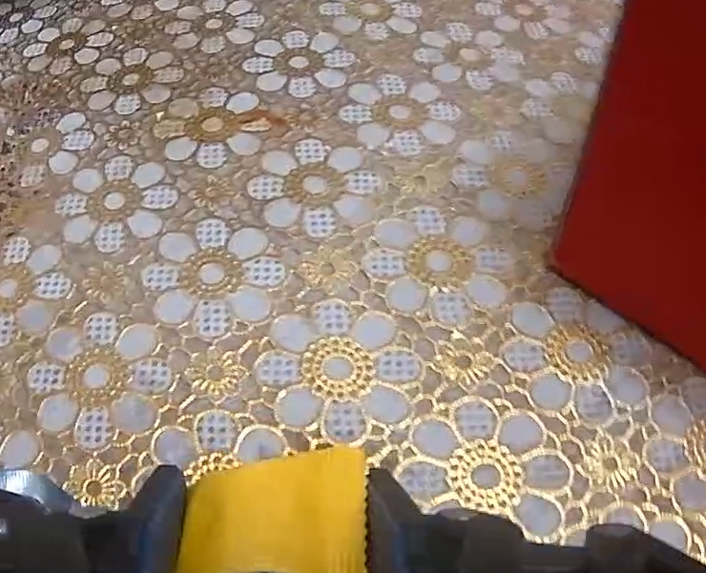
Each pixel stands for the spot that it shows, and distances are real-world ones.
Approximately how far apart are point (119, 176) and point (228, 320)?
74 millimetres

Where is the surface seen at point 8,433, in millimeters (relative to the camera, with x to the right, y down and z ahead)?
(-95, 41, 178)

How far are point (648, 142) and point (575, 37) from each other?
0.484 feet

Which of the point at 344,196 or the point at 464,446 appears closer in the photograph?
the point at 464,446

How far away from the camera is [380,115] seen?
0.806 feet

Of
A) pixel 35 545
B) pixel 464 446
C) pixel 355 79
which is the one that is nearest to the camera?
pixel 35 545

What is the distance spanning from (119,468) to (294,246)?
83mm

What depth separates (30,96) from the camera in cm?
26.2

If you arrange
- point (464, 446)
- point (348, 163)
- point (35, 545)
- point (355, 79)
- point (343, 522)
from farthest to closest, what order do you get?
1. point (355, 79)
2. point (348, 163)
3. point (464, 446)
4. point (343, 522)
5. point (35, 545)

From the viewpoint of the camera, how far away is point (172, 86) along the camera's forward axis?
26.0cm

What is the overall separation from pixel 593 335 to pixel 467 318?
3.7cm

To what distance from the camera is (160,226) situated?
21.9 cm

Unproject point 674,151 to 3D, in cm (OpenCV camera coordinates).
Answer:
(7.1, -3.0, 14.3)

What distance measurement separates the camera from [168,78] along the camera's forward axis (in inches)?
10.35

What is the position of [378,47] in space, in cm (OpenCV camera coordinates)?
(1.1, -9.4, 26.9)

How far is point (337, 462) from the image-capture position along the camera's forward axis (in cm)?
13.0

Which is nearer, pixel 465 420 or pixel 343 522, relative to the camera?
pixel 343 522

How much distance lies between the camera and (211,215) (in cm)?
22.1

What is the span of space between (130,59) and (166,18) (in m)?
0.03

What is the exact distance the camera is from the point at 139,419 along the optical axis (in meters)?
0.18

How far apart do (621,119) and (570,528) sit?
0.10 m

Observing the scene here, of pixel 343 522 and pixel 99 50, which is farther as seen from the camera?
pixel 99 50

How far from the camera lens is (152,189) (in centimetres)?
22.9
